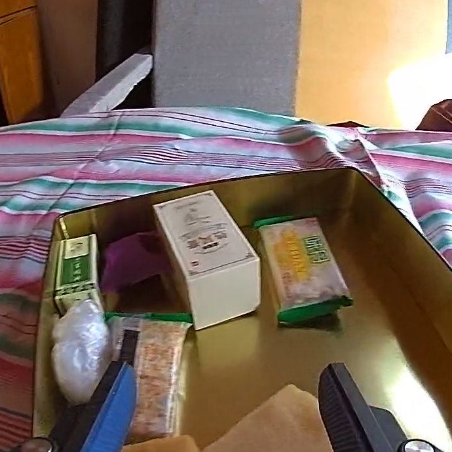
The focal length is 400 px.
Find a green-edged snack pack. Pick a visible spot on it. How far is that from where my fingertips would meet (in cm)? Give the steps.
Where the fingertips would meet: pixel (224, 368), depth ≈ 13.1 cm
Green-edged snack pack: pixel (302, 266), depth ≈ 30.8 cm
Forward = object depth - fingertip depth = 30.8 - 13.1 = 17.7 cm
Right of the fingertips ≈ 6.1 cm
Down from the fingertips ≈ -3.3 cm
Distance = sqrt(forward^2 + right^2 + down^2) = sqrt(17.7^2 + 6.1^2 + (-3.3)^2) = 19.0 cm
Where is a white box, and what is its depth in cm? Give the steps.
Position in the image: (207, 258)
Edge pixels: (174, 268), (250, 244)
Size in pixels = sqrt((250 - 174)^2 + (268 - 244)^2) = 80 px
Physical size ≈ 5.5 cm
Depth = focal length * physical size / size in pixels = 400 * 5.5 / 80 = 27.5 cm
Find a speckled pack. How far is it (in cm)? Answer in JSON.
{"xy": [156, 382], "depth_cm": 22.9}
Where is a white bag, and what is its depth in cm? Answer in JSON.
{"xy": [78, 350], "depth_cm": 23.5}
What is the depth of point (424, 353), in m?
0.267
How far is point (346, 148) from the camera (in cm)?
47.5
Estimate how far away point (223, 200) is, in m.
0.355
